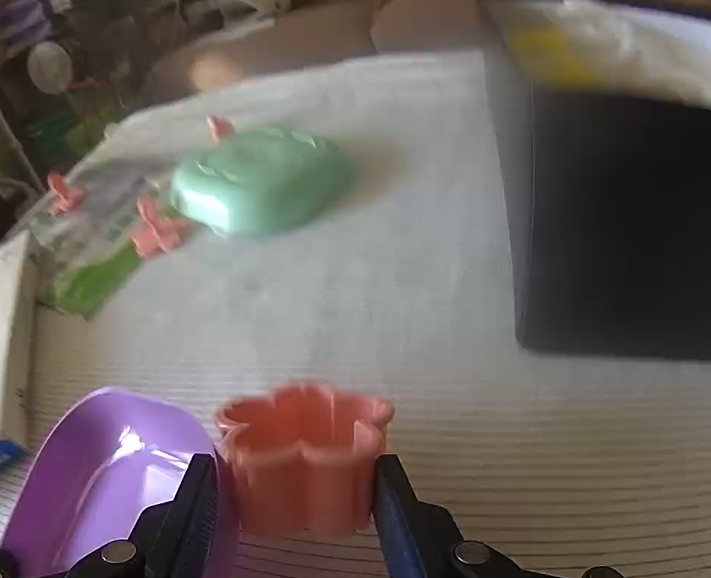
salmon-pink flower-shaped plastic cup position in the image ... (303,462)
